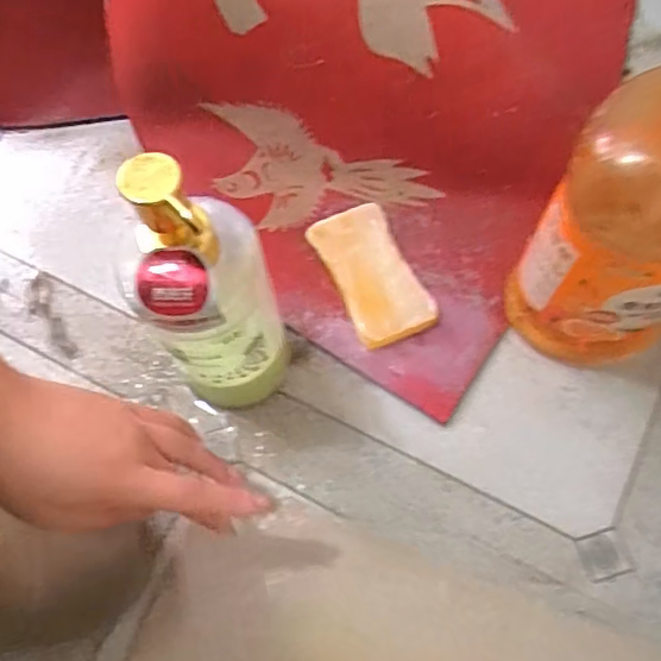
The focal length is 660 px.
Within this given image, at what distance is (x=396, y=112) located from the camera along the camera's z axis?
0.492m

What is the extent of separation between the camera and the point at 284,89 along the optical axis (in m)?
0.496

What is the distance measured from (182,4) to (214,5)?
3.0cm

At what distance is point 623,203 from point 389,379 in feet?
0.630

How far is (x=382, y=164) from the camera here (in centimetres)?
50.6

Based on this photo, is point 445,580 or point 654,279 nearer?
point 654,279

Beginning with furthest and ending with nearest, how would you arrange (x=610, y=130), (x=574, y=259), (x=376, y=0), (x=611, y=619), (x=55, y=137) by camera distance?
(x=55, y=137) > (x=376, y=0) > (x=611, y=619) > (x=574, y=259) > (x=610, y=130)

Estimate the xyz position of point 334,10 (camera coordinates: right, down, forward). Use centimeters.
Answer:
(0.3, -22.2, 45.9)

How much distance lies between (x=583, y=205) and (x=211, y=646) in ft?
1.060

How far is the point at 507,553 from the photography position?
0.408m

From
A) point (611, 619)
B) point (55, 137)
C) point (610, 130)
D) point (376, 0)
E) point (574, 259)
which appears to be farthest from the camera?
point (55, 137)

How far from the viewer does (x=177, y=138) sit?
1.726 feet

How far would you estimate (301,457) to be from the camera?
439mm

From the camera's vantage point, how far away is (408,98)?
1.597 ft

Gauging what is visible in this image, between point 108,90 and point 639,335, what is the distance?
45.7cm

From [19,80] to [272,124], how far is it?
23.1 centimetres

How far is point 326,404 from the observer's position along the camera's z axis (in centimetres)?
44.9

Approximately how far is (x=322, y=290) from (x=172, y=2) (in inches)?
9.66

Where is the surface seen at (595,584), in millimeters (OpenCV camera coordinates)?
(159, 153, 398)

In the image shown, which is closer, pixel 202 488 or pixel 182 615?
pixel 202 488

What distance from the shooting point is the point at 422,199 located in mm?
503

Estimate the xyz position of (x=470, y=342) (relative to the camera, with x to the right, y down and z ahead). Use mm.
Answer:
(97, 9, 460)

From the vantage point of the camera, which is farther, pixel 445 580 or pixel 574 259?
pixel 445 580
